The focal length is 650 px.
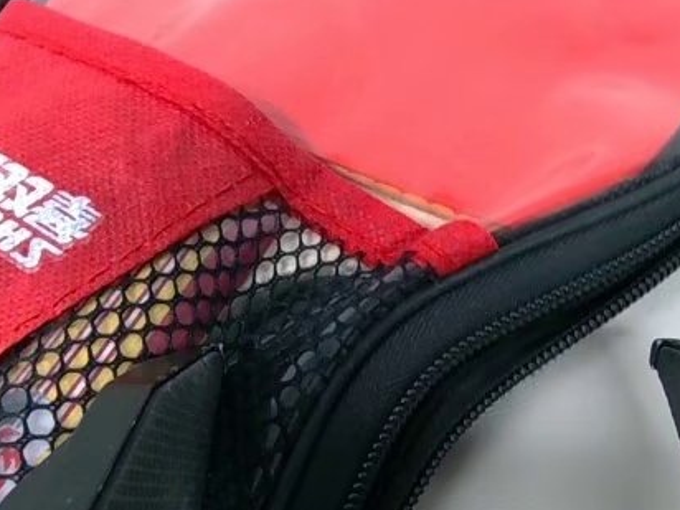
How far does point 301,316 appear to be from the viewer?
0.331ft

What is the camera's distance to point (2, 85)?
0.136 meters

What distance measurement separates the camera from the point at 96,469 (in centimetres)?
6.3

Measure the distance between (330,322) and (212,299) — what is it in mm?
21

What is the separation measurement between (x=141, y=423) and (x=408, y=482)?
0.044 metres

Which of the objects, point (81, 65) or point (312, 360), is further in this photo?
point (81, 65)

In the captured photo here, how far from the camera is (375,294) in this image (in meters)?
0.099

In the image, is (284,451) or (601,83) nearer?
(284,451)

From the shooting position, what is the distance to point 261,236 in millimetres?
111

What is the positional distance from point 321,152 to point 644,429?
0.079 metres

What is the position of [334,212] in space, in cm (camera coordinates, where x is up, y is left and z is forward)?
(0.7, 0.1, 11.2)

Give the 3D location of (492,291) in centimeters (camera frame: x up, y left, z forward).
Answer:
(-0.6, -2.3, 9.9)

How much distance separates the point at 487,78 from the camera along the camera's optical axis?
0.131 meters

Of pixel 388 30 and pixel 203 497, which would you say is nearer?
pixel 203 497

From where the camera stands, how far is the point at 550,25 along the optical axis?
0.446ft

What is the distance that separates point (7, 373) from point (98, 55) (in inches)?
2.62

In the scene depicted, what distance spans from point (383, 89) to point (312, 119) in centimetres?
1.5

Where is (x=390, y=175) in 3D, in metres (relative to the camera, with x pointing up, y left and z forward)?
(0.015, -0.010, 0.124)

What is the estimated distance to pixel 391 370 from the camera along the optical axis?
0.095 m

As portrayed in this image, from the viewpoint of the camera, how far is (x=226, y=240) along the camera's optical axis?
110 millimetres

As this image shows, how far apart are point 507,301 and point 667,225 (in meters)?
0.032
